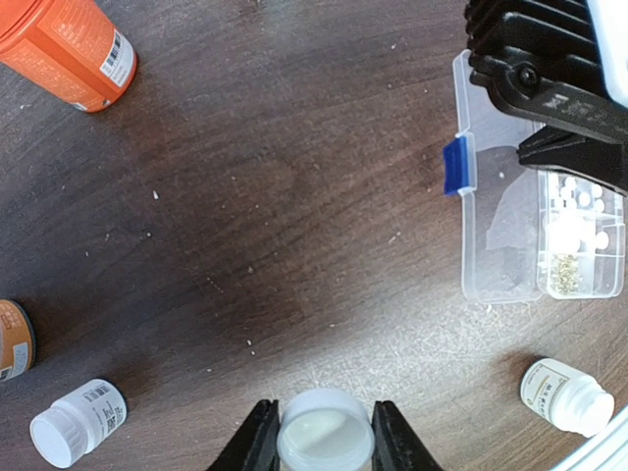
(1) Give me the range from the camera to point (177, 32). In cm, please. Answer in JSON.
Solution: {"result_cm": 16.5}
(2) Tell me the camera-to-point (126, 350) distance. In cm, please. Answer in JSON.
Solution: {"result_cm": 16.1}
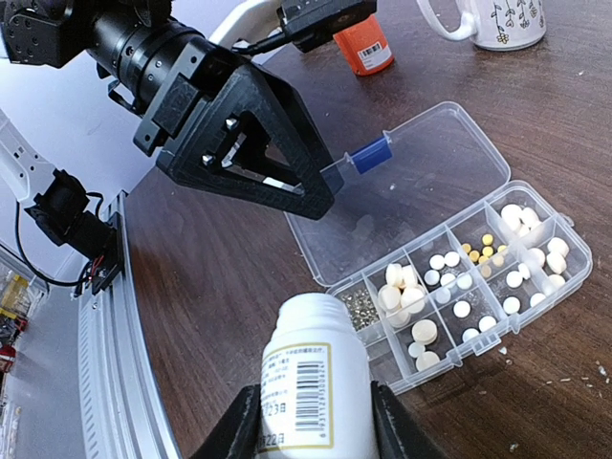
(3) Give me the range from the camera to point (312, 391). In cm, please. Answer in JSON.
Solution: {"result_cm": 7.3}
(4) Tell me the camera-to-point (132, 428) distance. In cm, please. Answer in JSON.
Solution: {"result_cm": 20.1}
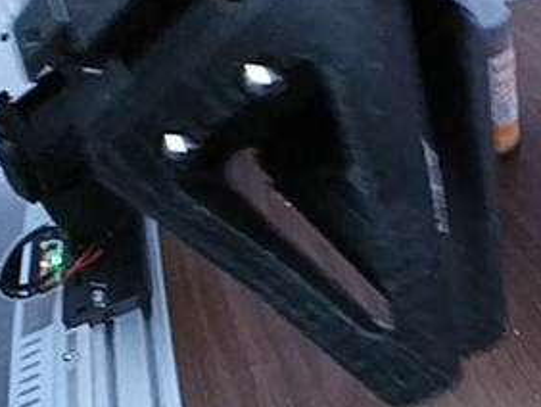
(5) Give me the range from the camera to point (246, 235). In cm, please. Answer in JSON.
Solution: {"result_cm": 11.9}
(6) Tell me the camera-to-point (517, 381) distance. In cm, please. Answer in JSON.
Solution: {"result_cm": 31.6}
